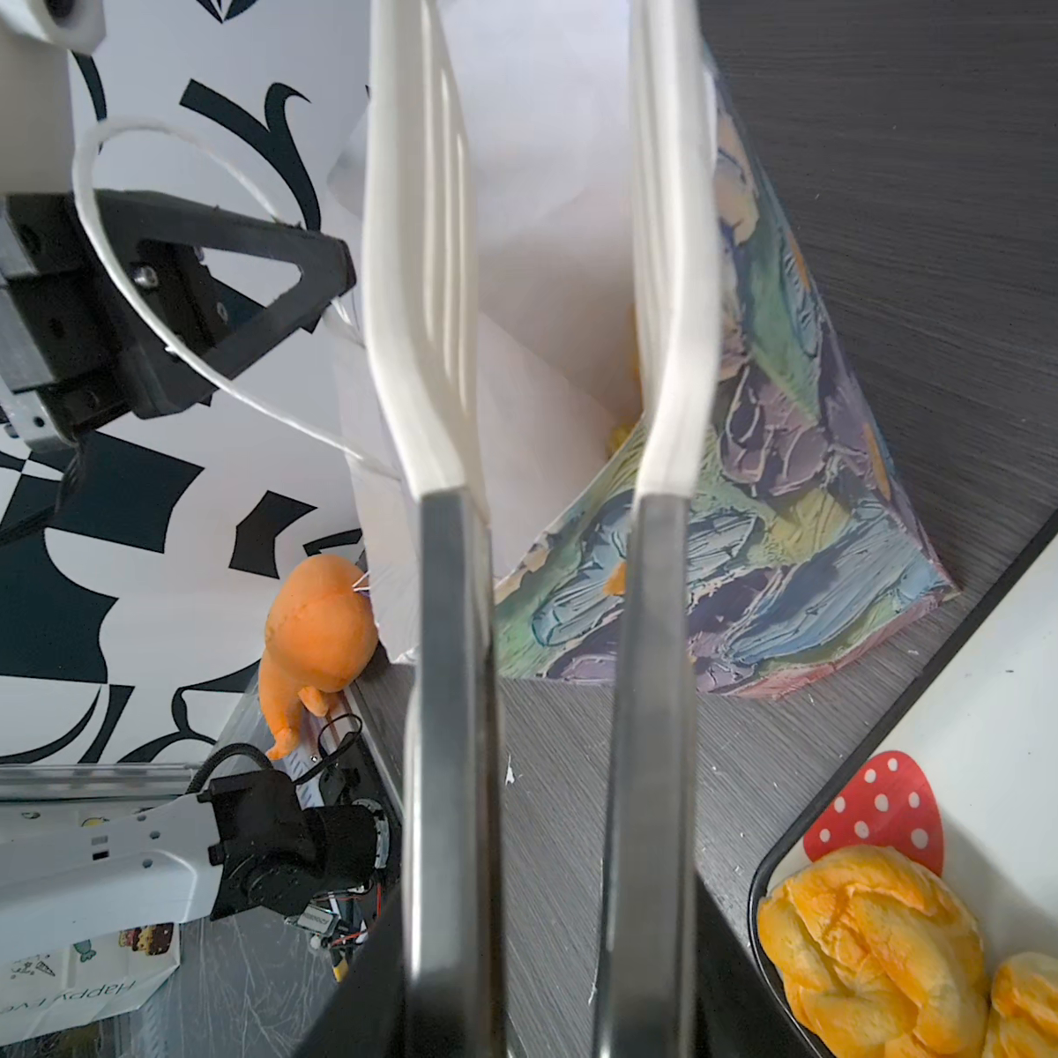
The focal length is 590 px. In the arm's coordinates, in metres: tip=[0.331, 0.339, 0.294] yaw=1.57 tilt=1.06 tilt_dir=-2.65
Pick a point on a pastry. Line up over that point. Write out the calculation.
Pastry: pixel (869, 935)
Spot straight below the gripper: (907, 827)
Gap right in the picture ≈ -0.014 m
Gap up in the picture ≈ -0.037 m
Picture right, in the arm's axes = (cos(yaw), sin(yaw)) = (cos(1.57), sin(1.57)) = (0.001, 1.000)
Picture up, in the arm's axes = (-sin(yaw), cos(yaw)) = (-1.000, 0.001)
Move = gap right × picture right + gap up × picture up = -0.014 × (0.001, 1.000) + (-0.037) × (-1.000, 0.001) = (0.037, -0.014) m
Goal = tip + move = (0.331, 0.339) + (0.037, -0.014) = (0.368, 0.325) m
Distance to move = √(0.037² + (-0.014)²) = 0.040 m
Lined up to begin with (within 0.02 m)? 0.040 ≥ 0.02, so no
